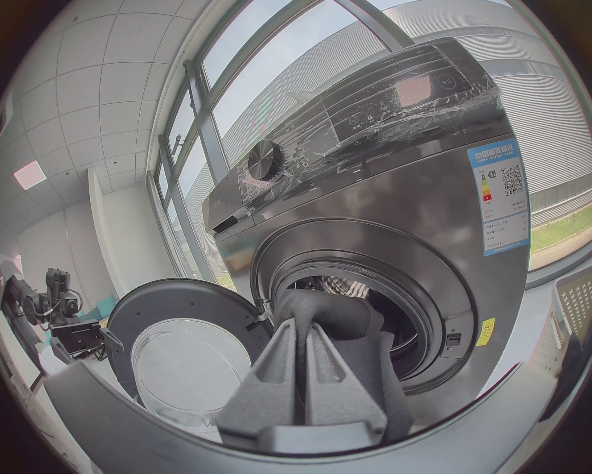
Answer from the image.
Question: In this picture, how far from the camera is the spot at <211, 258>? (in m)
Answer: The camera is 2.088 m from the spot at <211, 258>.

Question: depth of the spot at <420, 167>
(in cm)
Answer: It's roughly 12.3 cm from the lens.

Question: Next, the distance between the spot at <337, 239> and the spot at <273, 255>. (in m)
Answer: Close to 0.131 m.

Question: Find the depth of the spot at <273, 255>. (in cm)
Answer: 29.1 cm from the camera.

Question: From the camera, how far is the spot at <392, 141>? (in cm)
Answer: 12.5 cm, roughly.

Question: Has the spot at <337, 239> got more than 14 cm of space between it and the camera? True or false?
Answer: true

